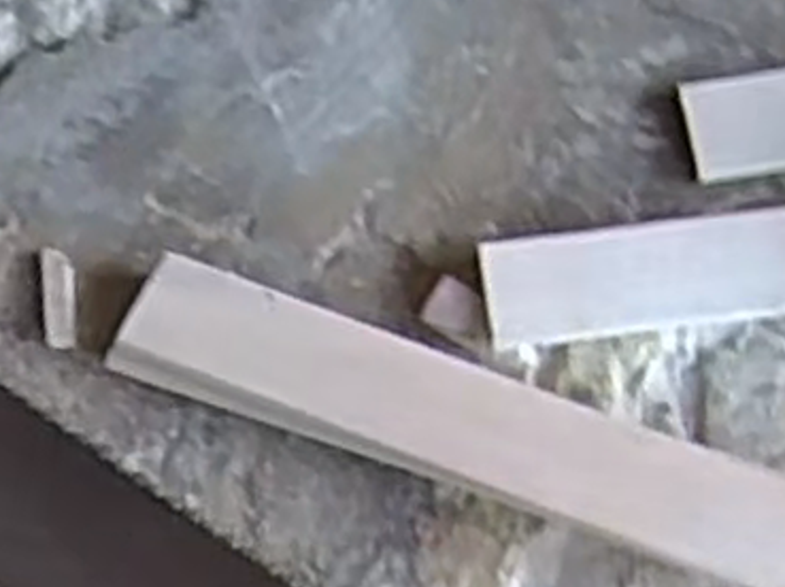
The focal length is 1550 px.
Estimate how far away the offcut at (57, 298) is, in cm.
54.2
